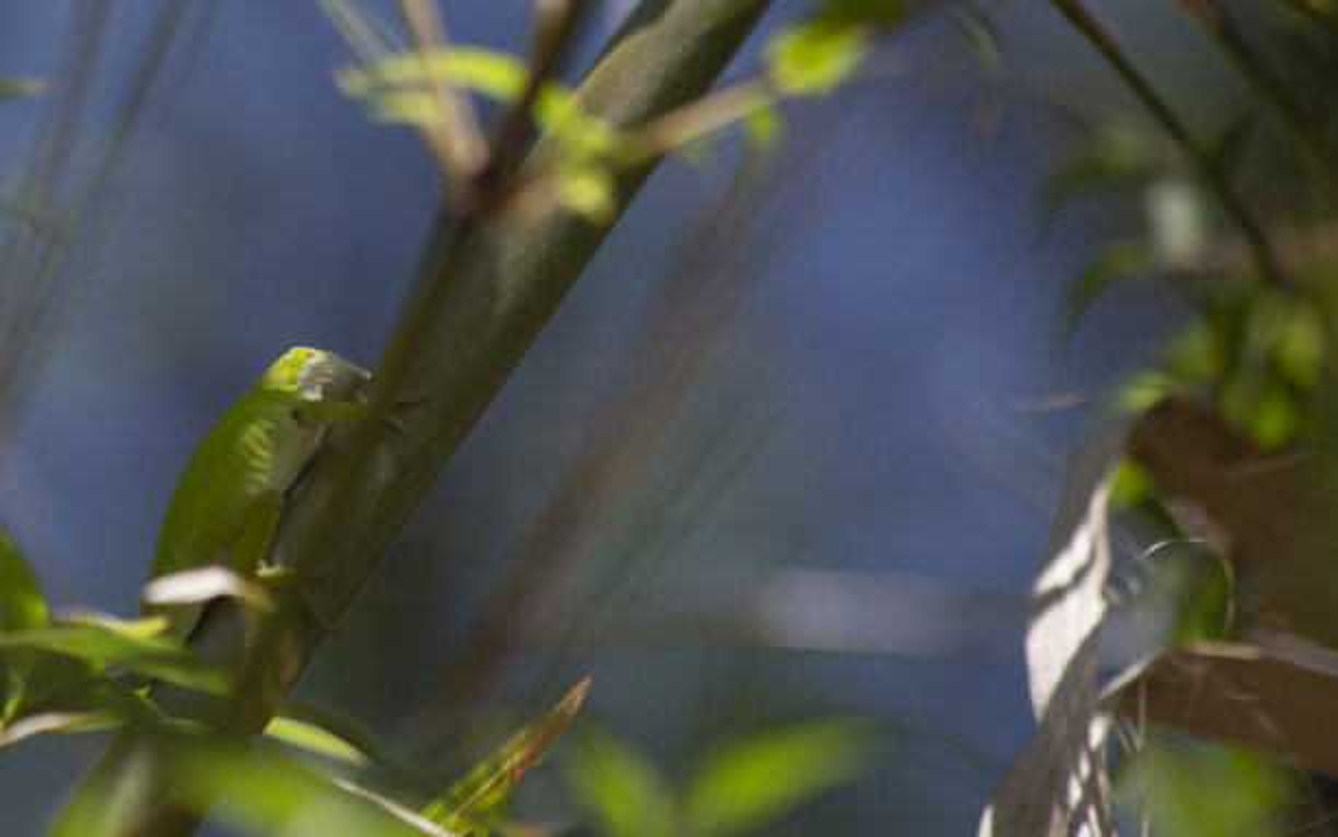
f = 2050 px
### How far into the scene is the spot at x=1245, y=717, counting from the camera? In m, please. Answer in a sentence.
Looking through the camera, the spot at x=1245, y=717 is about 0.233 m away.

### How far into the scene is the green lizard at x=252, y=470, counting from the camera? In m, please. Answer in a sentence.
Looking through the camera, the green lizard at x=252, y=470 is about 0.354 m away.

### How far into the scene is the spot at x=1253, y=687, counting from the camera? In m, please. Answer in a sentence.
Looking through the camera, the spot at x=1253, y=687 is about 0.227 m away.

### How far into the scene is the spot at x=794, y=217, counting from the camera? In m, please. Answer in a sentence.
Looking through the camera, the spot at x=794, y=217 is about 0.301 m away.

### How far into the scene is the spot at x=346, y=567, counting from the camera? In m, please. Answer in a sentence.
Looking through the camera, the spot at x=346, y=567 is about 0.196 m away.

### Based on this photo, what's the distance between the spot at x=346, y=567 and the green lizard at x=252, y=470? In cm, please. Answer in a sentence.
A straight line from the spot at x=346, y=567 to the green lizard at x=252, y=470 would be 16.3 cm long.

